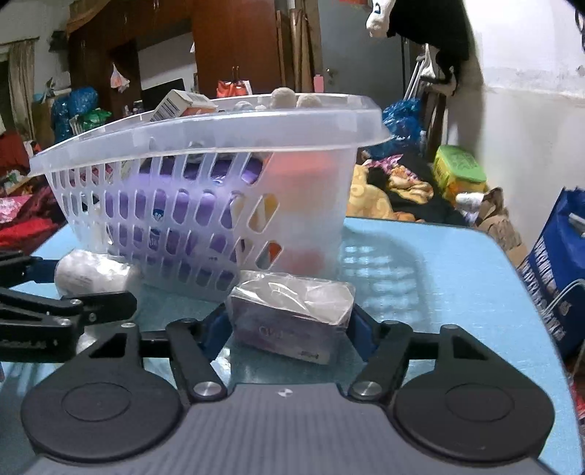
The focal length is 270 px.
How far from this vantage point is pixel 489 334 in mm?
146

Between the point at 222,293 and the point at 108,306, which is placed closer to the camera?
the point at 108,306

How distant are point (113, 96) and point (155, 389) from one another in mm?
3363

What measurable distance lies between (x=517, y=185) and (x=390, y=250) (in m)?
0.757

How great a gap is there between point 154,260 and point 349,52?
101.19 inches

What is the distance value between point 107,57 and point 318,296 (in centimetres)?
342.9

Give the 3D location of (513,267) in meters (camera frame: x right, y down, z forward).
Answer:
(0.222, 0.023, 0.202)

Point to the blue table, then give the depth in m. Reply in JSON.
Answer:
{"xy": [439, 278], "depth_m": 0.199}

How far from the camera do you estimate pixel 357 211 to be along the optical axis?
1.933 feet

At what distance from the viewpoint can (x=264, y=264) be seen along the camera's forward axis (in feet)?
0.546

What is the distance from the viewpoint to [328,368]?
5.62 inches

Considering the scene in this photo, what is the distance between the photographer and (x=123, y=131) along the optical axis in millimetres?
110

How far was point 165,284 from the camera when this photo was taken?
0.197 meters

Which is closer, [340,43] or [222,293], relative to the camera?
[222,293]

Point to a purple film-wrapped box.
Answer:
[291, 325]

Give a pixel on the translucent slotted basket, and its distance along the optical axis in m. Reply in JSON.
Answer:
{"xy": [205, 197], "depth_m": 0.140}

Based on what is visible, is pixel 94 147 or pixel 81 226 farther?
pixel 81 226

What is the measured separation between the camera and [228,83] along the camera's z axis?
199.9cm

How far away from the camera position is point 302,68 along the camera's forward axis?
2.135m

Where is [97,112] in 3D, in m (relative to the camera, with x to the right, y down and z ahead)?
(-2.094, -1.438, 2.149)
